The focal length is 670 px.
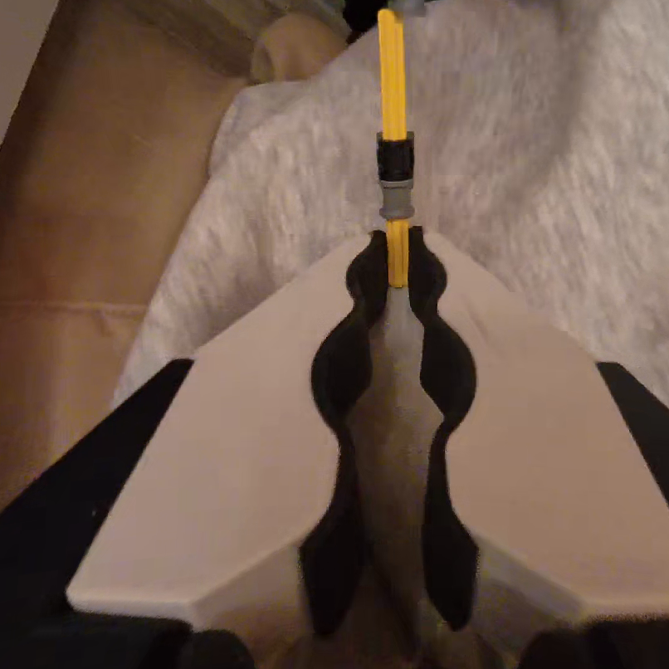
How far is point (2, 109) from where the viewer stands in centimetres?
15.2

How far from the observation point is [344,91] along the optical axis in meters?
0.178

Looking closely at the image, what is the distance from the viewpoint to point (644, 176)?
0.158m

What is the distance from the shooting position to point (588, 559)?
0.221ft

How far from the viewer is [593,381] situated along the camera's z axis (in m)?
0.089

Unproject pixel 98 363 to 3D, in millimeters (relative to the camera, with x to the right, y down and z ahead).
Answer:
(-52, 6, 157)

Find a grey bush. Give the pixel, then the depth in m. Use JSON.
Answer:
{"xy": [397, 199], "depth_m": 0.133}

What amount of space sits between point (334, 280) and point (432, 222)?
0.232 ft

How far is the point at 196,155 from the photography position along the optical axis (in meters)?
0.207

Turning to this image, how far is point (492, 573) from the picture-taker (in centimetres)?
6.9

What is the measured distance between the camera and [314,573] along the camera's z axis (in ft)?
0.236

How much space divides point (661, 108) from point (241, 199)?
0.110 metres

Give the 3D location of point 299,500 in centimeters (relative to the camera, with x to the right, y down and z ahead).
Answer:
(-0.3, 1.8, 7.6)

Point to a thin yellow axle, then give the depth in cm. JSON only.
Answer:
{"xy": [391, 75], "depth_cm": 12.3}
